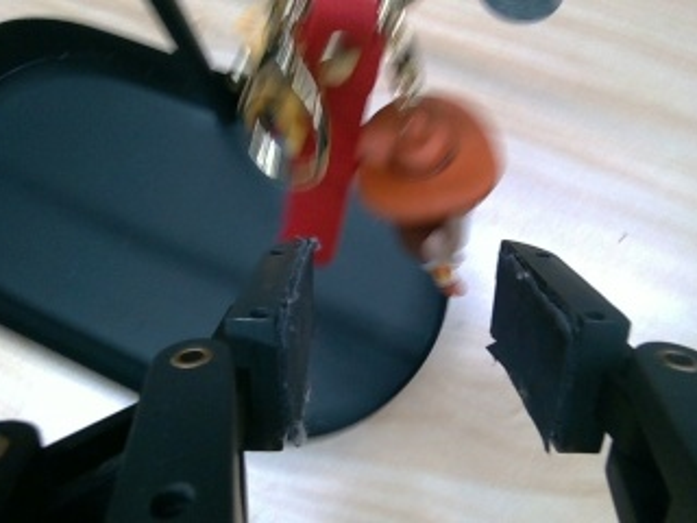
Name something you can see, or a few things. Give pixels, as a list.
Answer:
- orange-brown round charm (430,164)

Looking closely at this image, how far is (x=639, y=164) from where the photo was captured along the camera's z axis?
241mm

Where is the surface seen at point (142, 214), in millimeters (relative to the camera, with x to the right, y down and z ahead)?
(-107, -25, 252)

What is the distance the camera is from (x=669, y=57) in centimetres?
25.4

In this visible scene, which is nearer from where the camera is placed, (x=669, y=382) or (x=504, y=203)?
(x=669, y=382)

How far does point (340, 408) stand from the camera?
22.3 cm

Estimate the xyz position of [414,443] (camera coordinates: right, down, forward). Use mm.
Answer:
(31, 84, 217)

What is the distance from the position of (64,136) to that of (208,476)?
27.4 cm

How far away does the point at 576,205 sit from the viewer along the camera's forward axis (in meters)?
0.238

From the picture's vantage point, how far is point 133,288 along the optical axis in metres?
0.243

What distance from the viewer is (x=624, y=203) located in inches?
9.30

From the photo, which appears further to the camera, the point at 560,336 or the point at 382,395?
the point at 382,395

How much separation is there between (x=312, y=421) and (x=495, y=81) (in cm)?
20.3

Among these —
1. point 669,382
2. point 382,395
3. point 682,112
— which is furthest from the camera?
point 682,112

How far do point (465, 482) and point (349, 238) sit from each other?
0.415 feet

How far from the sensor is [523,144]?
24.8 centimetres

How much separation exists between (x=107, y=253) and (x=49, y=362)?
0.199 ft

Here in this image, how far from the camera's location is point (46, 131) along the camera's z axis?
0.268 metres
